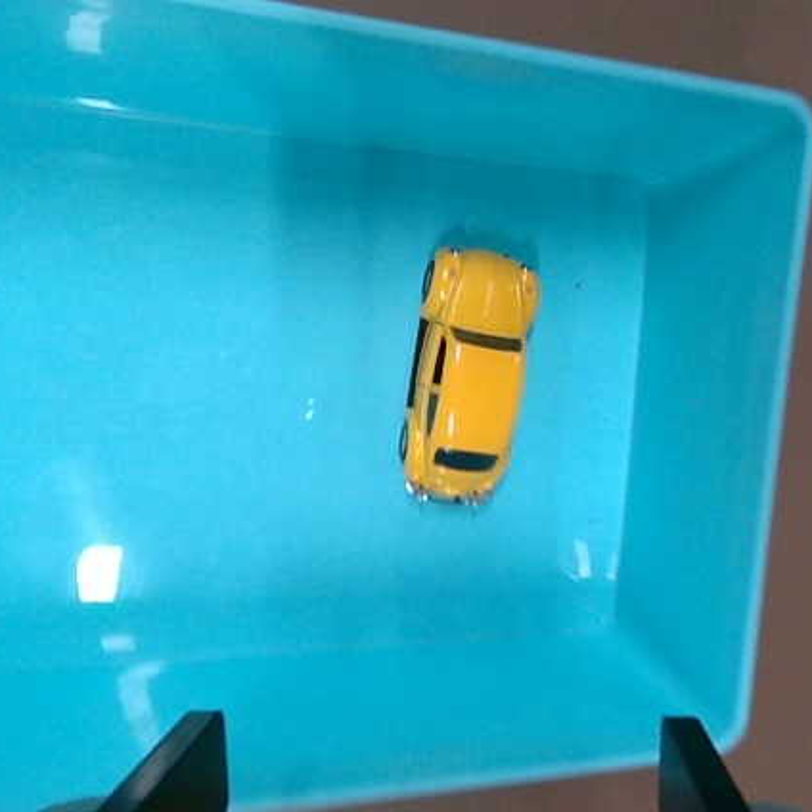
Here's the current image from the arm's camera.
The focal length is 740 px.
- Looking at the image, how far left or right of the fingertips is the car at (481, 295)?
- right by 0.2in
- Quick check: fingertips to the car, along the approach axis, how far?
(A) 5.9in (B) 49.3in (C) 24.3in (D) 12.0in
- (A) 5.9in
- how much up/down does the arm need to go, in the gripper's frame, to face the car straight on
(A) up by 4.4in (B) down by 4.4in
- (A) up by 4.4in
